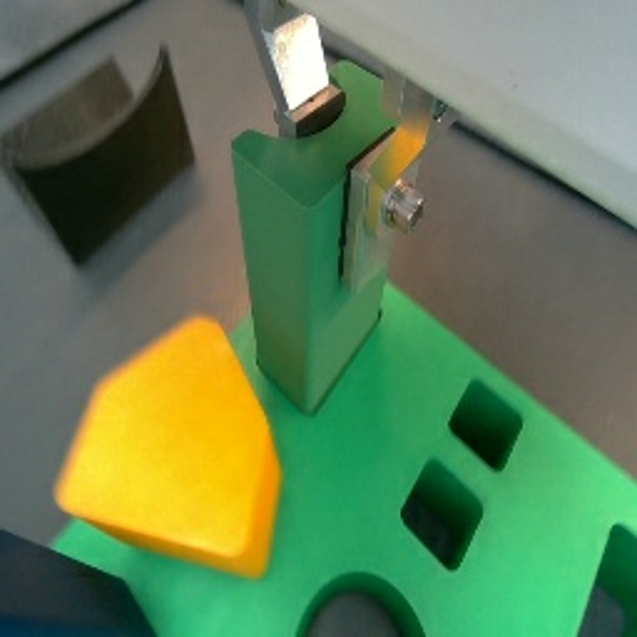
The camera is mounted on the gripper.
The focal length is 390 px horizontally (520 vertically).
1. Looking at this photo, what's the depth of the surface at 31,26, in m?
around 0.410 m
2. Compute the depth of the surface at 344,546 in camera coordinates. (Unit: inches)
around 6.4 in
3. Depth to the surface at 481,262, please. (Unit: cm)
around 28.3 cm
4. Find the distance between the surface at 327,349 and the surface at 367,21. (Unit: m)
around 0.107 m
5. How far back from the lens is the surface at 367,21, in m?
around 0.075 m
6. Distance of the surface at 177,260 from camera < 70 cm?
yes
